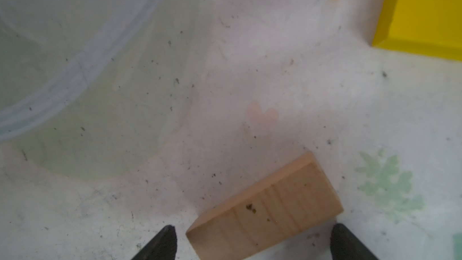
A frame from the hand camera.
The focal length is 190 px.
Move the yellow block seen at (460, 8), not the camera: which way, horizontally, gets it centred in the image?
left

left or right: which way does the yellow block seen at (460, 8) go to reach the tan bar?
left

As seen in the frame, should the yellow block seen at (460, 8) be carried up or down to reach the tan bar?
down

